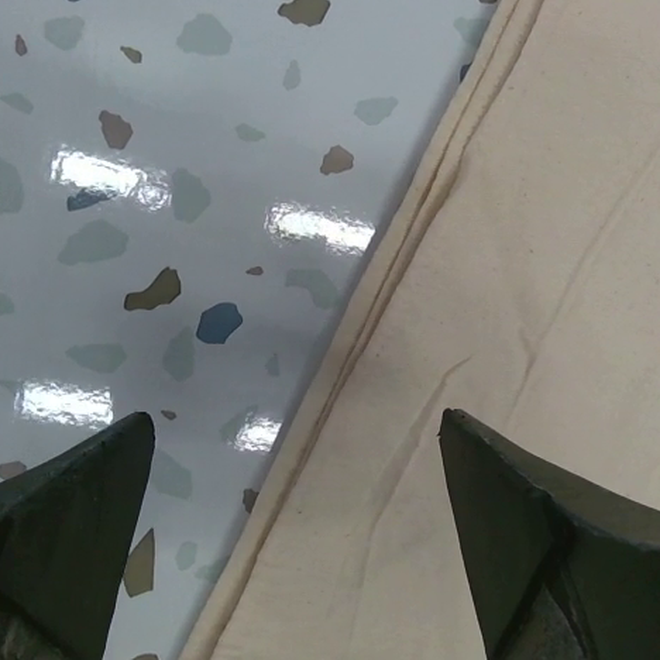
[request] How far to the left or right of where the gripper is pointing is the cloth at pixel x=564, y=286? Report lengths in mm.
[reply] Looks like 94 mm right.
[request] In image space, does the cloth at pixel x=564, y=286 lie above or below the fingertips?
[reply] The cloth at pixel x=564, y=286 appears above the fingertips in the image.
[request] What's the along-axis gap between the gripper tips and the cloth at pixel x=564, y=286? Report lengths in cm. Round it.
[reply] The cloth at pixel x=564, y=286: 6 cm.
